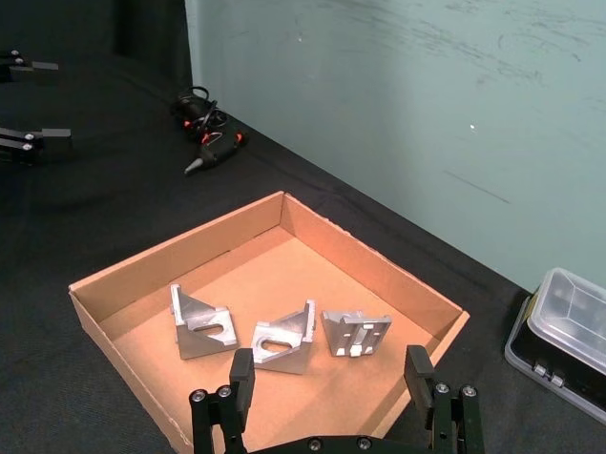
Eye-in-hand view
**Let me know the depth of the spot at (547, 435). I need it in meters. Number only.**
0.258

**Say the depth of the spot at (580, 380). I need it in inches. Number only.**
10.6

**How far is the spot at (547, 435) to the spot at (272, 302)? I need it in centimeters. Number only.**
21.6

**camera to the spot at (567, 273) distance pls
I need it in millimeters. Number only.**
325

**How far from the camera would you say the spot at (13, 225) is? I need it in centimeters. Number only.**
32.6

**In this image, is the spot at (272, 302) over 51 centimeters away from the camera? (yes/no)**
No

